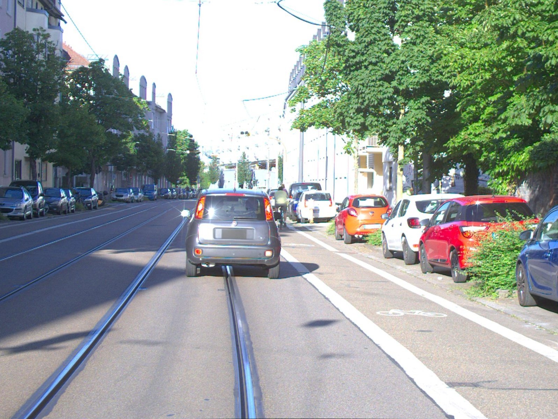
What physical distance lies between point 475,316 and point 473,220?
5946 millimetres

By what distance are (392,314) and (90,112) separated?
65.1 metres

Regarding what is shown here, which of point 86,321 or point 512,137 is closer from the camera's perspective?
point 86,321

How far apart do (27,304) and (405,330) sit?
16.1 feet

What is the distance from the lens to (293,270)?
2233 centimetres

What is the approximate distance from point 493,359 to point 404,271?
12.7 m

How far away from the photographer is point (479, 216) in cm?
2093

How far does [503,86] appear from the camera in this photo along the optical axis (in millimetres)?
29480

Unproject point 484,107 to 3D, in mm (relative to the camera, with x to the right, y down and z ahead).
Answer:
(5889, -2908, 34121)

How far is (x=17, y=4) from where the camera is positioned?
6953 centimetres

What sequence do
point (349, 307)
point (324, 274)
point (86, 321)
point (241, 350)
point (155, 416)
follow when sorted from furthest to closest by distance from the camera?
1. point (324, 274)
2. point (349, 307)
3. point (86, 321)
4. point (241, 350)
5. point (155, 416)

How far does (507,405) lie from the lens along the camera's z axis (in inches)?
342

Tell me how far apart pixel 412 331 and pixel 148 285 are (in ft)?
20.8

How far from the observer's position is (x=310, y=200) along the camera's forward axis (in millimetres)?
54728

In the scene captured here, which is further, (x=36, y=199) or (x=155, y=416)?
(x=36, y=199)

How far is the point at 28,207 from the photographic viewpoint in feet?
171

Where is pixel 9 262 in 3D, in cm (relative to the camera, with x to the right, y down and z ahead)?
(-517, 100, 2296)

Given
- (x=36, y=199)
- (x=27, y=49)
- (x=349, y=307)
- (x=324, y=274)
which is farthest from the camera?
(x=27, y=49)

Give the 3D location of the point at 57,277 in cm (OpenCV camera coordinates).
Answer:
(-355, 108, 1921)

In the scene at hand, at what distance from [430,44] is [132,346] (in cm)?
2160

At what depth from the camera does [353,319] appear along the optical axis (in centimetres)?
1433

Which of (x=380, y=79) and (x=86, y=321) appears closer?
(x=86, y=321)

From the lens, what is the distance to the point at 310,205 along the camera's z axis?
54448mm
